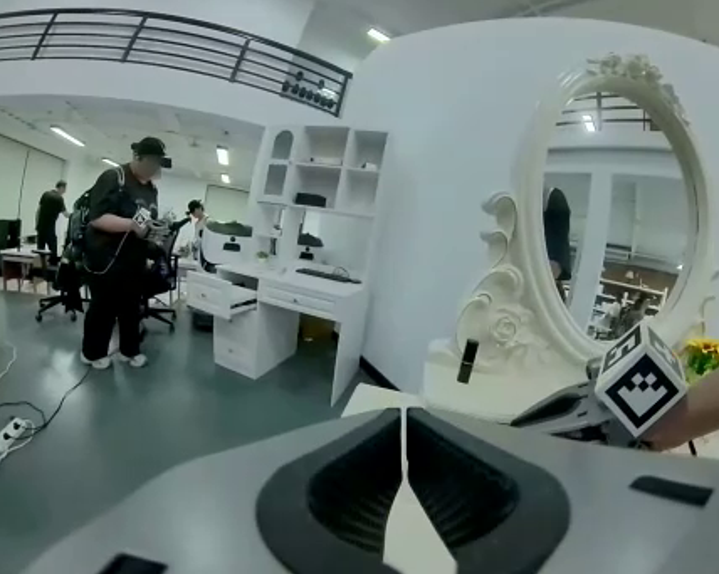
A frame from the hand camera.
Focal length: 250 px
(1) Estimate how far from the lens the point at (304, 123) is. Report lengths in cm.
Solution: About 176.9cm.
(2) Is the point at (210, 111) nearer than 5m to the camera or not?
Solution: Yes
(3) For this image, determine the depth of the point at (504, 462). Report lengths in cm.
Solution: It's roughly 5.6cm from the lens.
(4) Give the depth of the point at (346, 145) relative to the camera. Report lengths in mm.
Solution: Close to 1726mm.
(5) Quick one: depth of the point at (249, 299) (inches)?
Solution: Close to 62.2in.
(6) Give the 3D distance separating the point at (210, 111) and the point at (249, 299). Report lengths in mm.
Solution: The distance is about 2660mm.
